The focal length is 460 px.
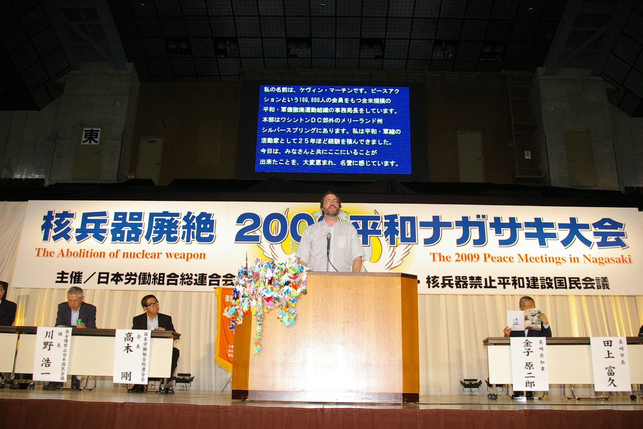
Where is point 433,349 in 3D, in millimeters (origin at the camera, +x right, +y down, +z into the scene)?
(1491, 1790, 6082)

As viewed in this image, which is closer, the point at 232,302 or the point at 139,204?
the point at 232,302

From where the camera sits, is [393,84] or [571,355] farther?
[393,84]

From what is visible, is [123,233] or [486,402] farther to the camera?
[123,233]

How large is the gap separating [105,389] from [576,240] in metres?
6.20

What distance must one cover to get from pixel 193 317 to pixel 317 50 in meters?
5.01

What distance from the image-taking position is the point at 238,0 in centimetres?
738

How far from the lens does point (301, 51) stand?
26.7 feet

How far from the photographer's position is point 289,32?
309 inches

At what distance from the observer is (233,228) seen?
20.8ft

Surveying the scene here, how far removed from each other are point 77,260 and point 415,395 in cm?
514

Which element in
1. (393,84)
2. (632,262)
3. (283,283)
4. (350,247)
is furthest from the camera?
(393,84)

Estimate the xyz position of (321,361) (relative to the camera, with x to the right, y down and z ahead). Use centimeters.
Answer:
(0, 95, 296)

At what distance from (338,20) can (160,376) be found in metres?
6.04

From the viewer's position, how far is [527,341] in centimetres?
439

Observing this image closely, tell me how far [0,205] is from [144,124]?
2733 mm

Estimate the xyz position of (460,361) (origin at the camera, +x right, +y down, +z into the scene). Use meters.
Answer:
(1.83, 1.94, 6.03)

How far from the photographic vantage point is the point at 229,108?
8.54 meters

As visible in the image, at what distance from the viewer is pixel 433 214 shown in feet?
20.9

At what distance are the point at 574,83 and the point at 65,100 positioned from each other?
9118mm

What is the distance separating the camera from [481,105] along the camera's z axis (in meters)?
8.48

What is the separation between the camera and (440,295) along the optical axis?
6227 millimetres

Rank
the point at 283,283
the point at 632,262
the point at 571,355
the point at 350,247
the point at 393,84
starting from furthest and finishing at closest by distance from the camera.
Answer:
the point at 393,84 > the point at 632,262 > the point at 571,355 > the point at 350,247 > the point at 283,283
